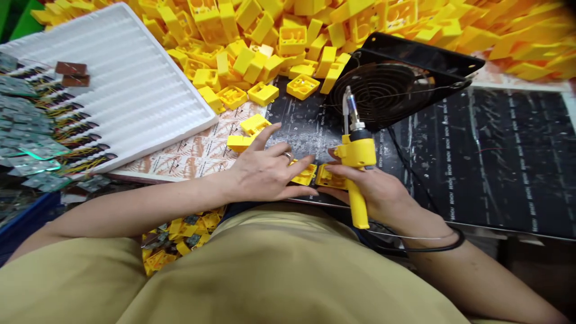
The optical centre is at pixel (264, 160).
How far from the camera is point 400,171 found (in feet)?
0.76

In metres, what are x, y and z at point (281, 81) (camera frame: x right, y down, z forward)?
(0.036, -0.217, 0.295)

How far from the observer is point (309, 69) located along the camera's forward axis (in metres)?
0.27

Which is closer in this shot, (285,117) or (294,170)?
(294,170)

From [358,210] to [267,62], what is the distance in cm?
32.8

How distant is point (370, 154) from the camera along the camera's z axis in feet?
0.48

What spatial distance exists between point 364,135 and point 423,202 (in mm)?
201

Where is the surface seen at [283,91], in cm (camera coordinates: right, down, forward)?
(3.8, -18.6, 28.7)

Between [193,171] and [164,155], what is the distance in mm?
73

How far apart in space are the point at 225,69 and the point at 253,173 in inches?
9.71

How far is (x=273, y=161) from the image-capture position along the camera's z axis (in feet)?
0.55

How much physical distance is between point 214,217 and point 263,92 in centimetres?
47.1

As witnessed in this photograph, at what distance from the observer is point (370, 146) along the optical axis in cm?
14.6

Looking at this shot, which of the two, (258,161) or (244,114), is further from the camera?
(244,114)

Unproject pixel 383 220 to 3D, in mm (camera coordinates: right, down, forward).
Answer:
(144, 94, 172)

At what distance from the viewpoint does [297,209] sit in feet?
1.08

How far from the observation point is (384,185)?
0.522ft

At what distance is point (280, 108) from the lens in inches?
10.88

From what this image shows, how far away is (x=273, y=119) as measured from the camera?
10.64 inches

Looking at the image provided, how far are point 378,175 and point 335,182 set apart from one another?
2.49 inches
